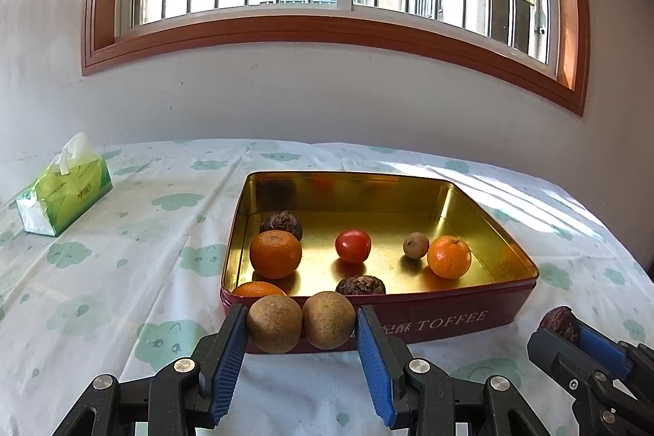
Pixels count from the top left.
[request] In the OpenGL convention, where the camera looks down the negative z axis, which object has a z value nearer to zero, the green tissue pack at (67,188) or the small brown fruit at (328,323)? Answer in JSON.
[reply] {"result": "the small brown fruit"}
[request] Laying a cloth over one half of the frame, right or left, which half leaves the green tissue pack at (67,188) covered? Answer in JSON.
[reply] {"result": "left"}
[request] Imagine walking toward the camera from a point far beyond both objects along its line of sight. Which would you reach first, the red tomato at (354,242) or the small brown fruit at (328,323)? Answer in JSON.
[reply] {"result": "the red tomato"}
[request] Reading the photo as a north-up map, which of the small brown fruit at (328,323) or the red tomato at (354,242) would you reach first when walking in from its northern edge? Answer in JSON.
[reply] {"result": "the red tomato"}
[request] If I tell a helper to swap the dark wrinkled fruit at (280,221) with the green tissue pack at (67,188), in which direction would they carry the green tissue pack at (67,188) across the image, right or left? Answer in JSON.
[reply] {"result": "right"}
[request] Suppose the image is rotated 180 degrees. Which of the small brown fruit at (328,323) or the green tissue pack at (67,188) would end up nearer the top edge? Answer in JSON.
[reply] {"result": "the small brown fruit"}
